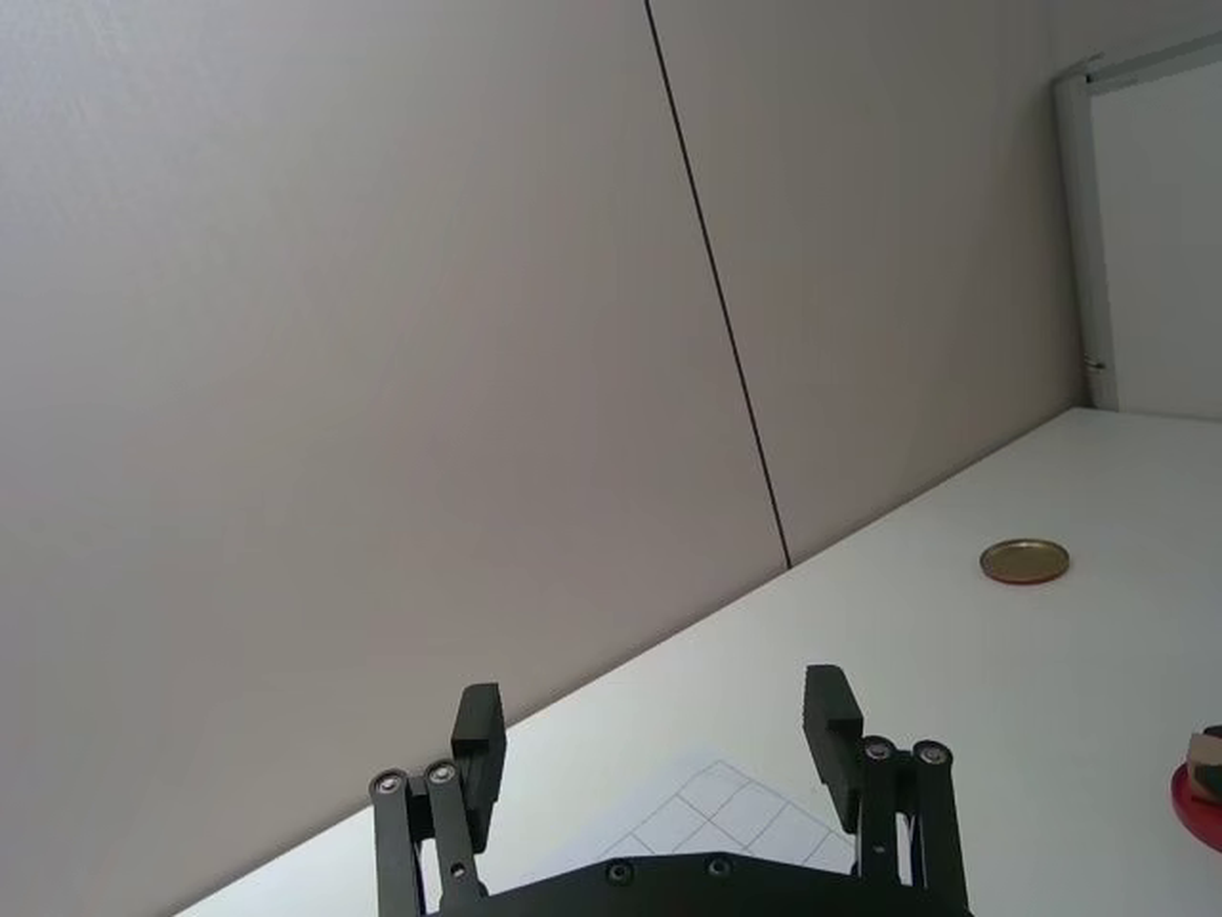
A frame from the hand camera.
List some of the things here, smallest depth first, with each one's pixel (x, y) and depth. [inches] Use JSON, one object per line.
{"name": "white grid paper", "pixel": [703, 803], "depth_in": 17.6}
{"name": "gold metal lid", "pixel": [1028, 560], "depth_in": 23.5}
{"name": "whiteboard", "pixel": [1142, 138], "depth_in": 28.3}

